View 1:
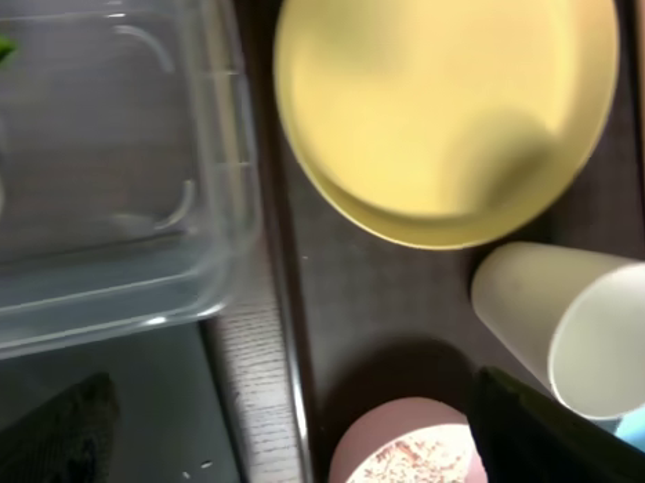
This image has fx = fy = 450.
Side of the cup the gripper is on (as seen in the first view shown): left
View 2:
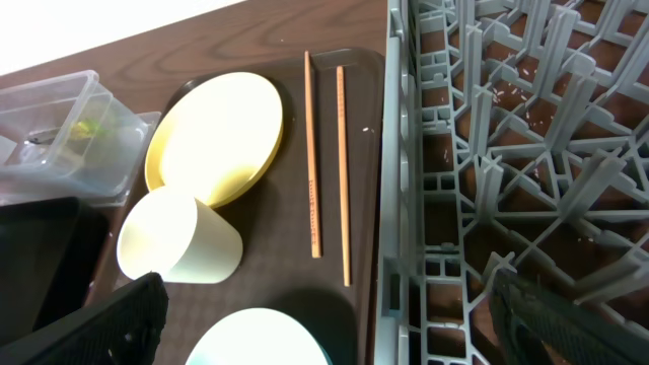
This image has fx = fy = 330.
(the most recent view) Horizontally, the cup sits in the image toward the left.
